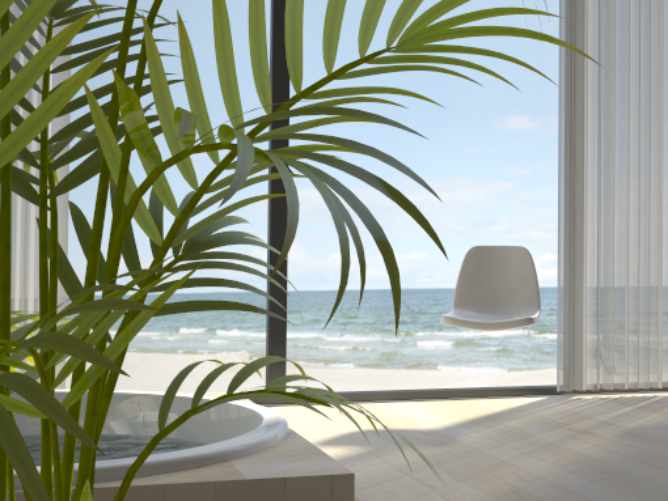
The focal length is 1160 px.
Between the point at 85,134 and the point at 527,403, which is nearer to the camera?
the point at 85,134

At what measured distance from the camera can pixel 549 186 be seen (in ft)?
50.4

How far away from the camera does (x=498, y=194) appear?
15.4 metres

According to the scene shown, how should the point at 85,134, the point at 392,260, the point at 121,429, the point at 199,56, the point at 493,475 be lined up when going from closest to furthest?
the point at 392,260, the point at 85,134, the point at 493,475, the point at 121,429, the point at 199,56

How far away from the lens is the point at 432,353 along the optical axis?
1540cm

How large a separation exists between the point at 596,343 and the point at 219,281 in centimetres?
405

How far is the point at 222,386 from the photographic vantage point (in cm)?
1515

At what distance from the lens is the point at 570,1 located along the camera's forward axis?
508 centimetres

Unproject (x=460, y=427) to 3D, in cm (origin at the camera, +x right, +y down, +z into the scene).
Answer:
(47, 65, 425)

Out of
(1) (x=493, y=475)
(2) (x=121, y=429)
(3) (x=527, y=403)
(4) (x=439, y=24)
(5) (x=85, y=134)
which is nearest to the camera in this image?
(4) (x=439, y=24)

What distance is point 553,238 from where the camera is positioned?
15.4 metres

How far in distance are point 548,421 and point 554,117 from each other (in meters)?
11.5

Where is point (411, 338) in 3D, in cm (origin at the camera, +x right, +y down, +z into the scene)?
(104, 116, 1539)

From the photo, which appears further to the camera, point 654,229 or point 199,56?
point 199,56

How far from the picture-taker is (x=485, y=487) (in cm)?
315

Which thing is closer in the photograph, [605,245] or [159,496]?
[159,496]

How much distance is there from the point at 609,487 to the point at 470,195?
12.4 metres

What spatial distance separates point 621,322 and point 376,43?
421 inches

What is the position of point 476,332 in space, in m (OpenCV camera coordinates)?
(1.90, 1.10, 15.39)

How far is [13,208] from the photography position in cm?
452

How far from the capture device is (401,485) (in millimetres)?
3182

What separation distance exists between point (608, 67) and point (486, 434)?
1.97 meters

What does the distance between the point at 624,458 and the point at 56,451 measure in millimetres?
2843
